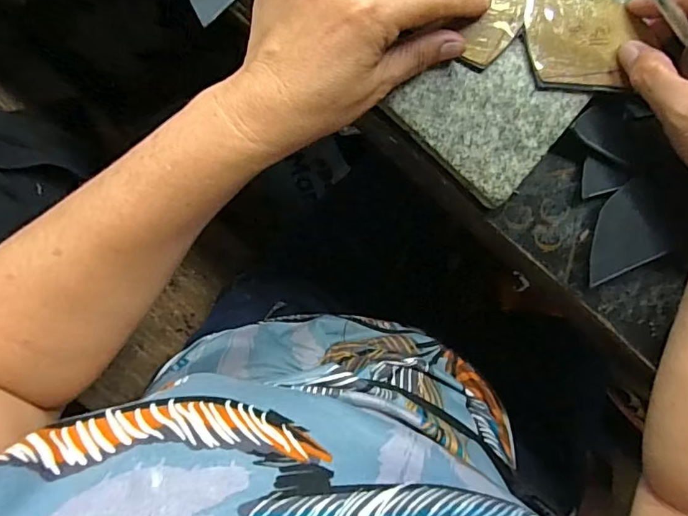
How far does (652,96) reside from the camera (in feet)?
0.813

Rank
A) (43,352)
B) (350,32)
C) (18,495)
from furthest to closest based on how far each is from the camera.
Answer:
1. (43,352)
2. (350,32)
3. (18,495)

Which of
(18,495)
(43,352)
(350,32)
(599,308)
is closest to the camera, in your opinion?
(18,495)

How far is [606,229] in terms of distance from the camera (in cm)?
28.5

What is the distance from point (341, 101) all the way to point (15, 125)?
36.6cm

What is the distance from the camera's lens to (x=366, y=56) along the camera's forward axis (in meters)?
0.228

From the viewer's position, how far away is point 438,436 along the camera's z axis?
0.315 metres

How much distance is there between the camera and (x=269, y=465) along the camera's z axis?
225mm

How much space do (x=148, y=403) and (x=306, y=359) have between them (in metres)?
0.149

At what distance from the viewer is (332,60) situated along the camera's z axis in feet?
0.743

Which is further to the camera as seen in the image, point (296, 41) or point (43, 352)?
point (43, 352)

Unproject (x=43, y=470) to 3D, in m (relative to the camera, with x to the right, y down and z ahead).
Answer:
(-0.111, 0.079, 0.204)

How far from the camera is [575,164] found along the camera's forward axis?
296mm

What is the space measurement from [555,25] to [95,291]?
0.287 metres

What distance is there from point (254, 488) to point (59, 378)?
0.129 meters

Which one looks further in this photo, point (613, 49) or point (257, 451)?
point (613, 49)

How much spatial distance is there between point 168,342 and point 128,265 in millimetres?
325

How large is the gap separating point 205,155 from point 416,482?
188 mm

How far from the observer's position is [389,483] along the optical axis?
0.788 feet

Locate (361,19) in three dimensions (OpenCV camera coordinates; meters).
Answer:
(0.009, -0.109, 0.219)

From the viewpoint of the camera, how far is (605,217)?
28.6 centimetres

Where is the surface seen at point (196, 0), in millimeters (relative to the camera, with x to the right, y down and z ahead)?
(-75, -133, 255)

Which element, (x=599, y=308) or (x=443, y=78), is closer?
(x=443, y=78)
